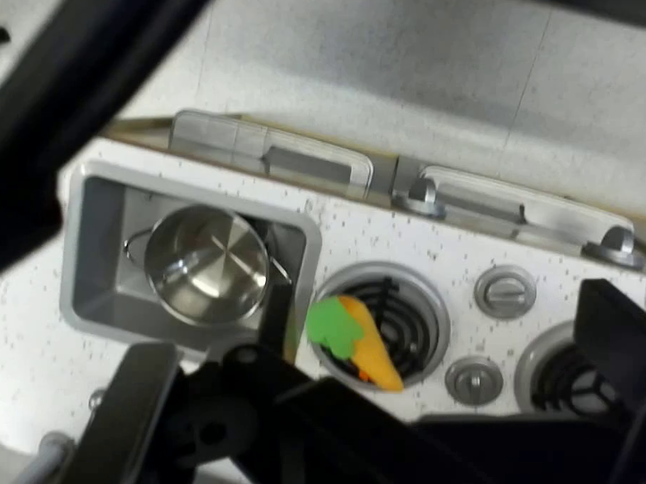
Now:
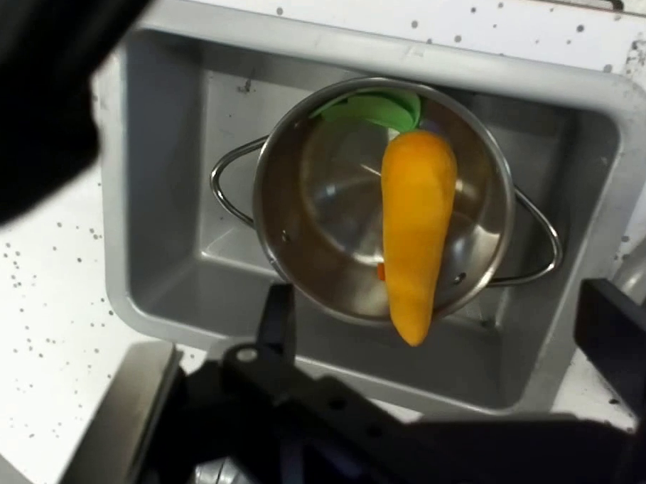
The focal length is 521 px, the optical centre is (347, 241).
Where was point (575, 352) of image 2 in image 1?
[301, 338]
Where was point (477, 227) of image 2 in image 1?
[255, 276]
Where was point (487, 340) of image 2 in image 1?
hidden
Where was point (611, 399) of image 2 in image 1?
[319, 362]
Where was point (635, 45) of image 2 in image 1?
[307, 201]
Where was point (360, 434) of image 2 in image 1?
on the gripper
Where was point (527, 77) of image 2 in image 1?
[266, 211]
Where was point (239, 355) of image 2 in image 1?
on the gripper
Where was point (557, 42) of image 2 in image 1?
[277, 197]
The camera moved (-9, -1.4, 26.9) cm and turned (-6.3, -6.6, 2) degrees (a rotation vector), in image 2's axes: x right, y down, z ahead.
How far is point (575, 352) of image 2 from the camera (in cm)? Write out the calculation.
Same point in image 1: (301, 338)
Lens distortion: small
Corrected for the turn = (301, 338) rotated by (6.3, 6.6, -2) degrees = (364, 280)
Parallax in x = 364 - 575 = -211 px
Pixels from centre = 364 - 347 = 17 px
Depth = (focal length * move right - pixels from centre * move ahead) / parallax = (521 * (-9) - 17 * 26.9) / (-211) = (-4689 - 457.3) / (-211) = -5146.3 / (-211) = 24.4 cm
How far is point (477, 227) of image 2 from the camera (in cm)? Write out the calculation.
Same point in image 1: (255, 276)
Lens distortion: small
Corrected for the turn = (255, 276) rotated by (6.3, 6.6, -2) degrees = (316, 221)
Parallax in x = 316 - 477 = -161 px
Pixels from centre = 316 - 347 = -31 px
Depth = (focal length * move right - pixels from centre * move ahead) / parallax = (521 * (-9) - (-31) * 26.9) / (-161) = (-4689 - (-833.9)) / (-161) = -3855.1 / (-161) = 23.9 cm
